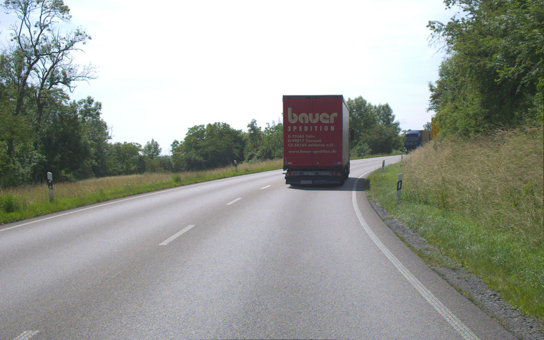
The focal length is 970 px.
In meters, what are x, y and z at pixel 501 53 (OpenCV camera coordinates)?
(8.26, -4.02, 34.77)

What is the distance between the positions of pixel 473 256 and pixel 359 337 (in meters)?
6.40

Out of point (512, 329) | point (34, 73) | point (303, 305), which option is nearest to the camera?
point (512, 329)

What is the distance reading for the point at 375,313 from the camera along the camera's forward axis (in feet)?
30.7

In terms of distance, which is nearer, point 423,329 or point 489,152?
point 423,329

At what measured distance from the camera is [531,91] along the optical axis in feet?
111

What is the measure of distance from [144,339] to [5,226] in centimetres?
1323

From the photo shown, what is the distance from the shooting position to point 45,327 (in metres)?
8.48

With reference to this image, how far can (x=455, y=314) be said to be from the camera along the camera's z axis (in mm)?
9347

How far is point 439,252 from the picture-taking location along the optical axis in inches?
596

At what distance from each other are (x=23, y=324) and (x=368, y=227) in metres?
11.7

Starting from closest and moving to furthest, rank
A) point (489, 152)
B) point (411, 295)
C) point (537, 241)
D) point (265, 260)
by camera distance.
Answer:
point (411, 295)
point (265, 260)
point (537, 241)
point (489, 152)

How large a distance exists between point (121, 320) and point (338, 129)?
3198 centimetres

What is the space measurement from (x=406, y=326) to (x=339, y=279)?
3.32m

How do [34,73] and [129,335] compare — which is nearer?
[129,335]

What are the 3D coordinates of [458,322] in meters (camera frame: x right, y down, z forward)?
(1.72, 1.42, 8.90)

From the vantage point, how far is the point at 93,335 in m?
8.14

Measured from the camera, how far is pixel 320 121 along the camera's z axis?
40.5 meters

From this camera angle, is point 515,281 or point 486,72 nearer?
point 515,281

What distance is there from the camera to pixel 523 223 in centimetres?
1617

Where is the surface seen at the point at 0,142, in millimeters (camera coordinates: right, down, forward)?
(-21166, -1890, 76241)

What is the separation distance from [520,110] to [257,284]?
2490 cm

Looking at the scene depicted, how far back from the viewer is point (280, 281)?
11.5m
